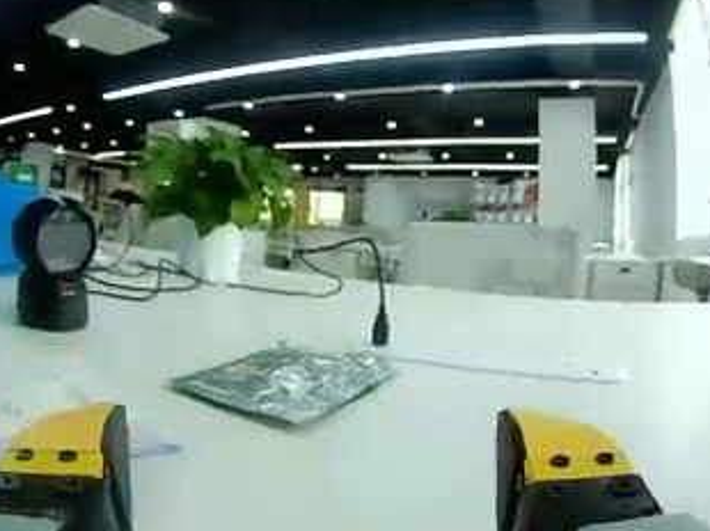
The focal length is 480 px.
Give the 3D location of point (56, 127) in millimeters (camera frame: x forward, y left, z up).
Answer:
(4916, 3634, 1555)

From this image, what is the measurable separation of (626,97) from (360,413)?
567.1cm

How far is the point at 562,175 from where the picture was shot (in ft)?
16.46

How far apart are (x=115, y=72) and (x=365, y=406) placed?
560.8 cm

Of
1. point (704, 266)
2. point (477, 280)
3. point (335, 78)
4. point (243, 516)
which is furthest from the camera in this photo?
point (335, 78)

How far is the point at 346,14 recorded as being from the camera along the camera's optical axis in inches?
146.58

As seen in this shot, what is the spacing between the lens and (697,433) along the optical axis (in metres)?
0.26

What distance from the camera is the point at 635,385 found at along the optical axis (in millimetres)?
375

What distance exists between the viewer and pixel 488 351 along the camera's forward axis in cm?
51.9

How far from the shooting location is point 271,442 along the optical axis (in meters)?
0.27

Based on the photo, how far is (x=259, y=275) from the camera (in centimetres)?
108.1

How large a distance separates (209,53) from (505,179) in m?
3.44

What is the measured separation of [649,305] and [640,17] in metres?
3.63

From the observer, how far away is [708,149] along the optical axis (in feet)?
8.43

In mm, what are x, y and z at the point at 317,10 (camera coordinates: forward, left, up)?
(3682, 308, 2138)

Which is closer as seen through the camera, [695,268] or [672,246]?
[695,268]

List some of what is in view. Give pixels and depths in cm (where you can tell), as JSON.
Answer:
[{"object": "potted plant", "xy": [214, 179], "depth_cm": 88.9}, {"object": "stand", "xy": [53, 264], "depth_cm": 41.3}, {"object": "silvery see-through packet", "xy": [287, 381]}]

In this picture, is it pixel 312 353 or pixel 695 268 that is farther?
pixel 695 268
